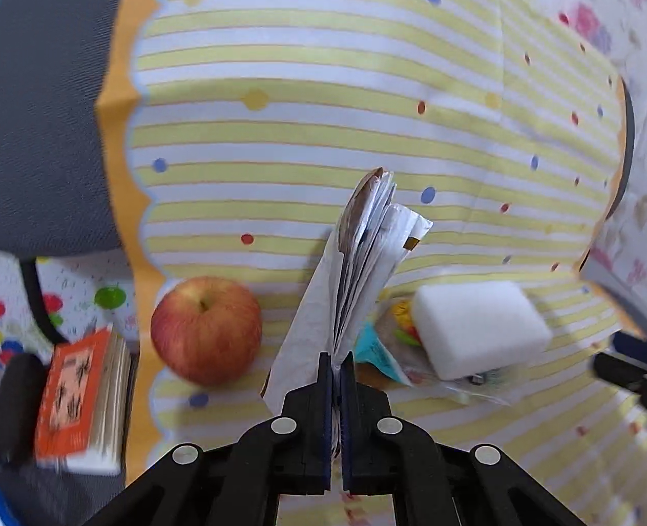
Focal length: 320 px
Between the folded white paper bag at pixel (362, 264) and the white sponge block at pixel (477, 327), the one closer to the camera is the folded white paper bag.
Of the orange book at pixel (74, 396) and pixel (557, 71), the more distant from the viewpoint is pixel (557, 71).
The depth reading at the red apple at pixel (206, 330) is 177 millimeters.
